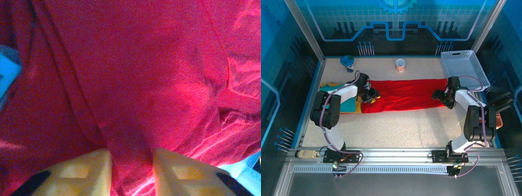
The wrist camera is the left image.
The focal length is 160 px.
Estimate the vertical offset, in the gripper frame, from the end-effector axis to the red t-shirt seen at (134, 81).
Answer: up 4.0 cm
